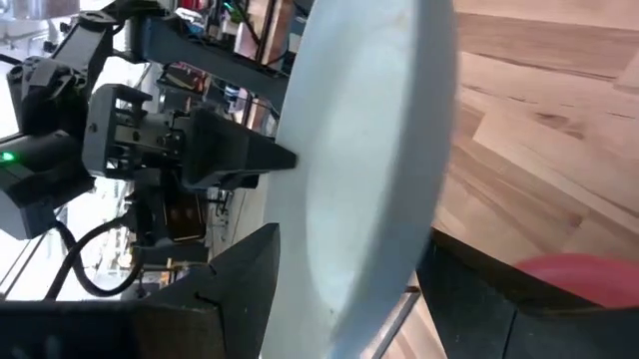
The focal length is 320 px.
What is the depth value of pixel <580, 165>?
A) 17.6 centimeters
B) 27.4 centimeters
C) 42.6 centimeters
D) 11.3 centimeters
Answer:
B
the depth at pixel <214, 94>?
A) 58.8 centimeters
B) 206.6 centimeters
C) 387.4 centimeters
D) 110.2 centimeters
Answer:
B
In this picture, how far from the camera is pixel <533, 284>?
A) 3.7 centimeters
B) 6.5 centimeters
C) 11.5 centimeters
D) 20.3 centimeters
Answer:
B
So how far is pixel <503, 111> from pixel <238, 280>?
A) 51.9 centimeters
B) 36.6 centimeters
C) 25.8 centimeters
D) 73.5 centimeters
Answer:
B
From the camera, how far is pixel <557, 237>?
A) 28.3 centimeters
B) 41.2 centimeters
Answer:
A
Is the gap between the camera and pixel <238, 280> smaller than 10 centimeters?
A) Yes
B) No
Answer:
A
